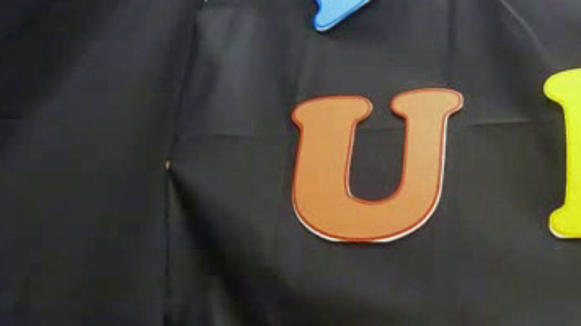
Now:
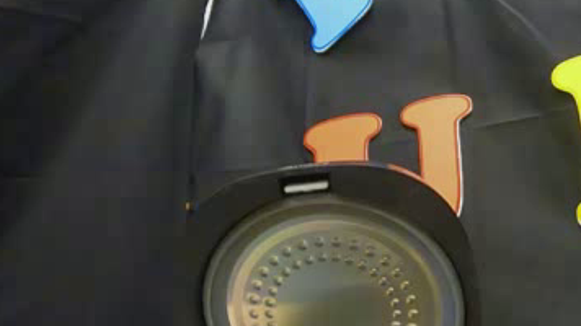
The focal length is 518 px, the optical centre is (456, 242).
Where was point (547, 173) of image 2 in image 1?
[526, 178]
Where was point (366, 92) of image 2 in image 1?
[360, 76]
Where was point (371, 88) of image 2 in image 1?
[366, 73]
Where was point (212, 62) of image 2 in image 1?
[213, 27]
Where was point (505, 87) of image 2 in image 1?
[497, 89]
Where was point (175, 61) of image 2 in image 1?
[176, 21]
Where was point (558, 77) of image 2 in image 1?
[551, 87]
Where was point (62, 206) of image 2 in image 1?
[44, 154]
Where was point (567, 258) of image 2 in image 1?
[533, 262]
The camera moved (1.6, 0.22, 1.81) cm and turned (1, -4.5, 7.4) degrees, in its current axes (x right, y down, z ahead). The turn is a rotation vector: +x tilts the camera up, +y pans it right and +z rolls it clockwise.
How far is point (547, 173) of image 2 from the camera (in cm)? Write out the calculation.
In image 1: (526, 178)
Lens distortion: too large to triangulate
Depth ≈ 75.0 cm
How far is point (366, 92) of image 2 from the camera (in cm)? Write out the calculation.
In image 1: (360, 76)
Lens distortion: too large to triangulate
Depth ≈ 89.7 cm
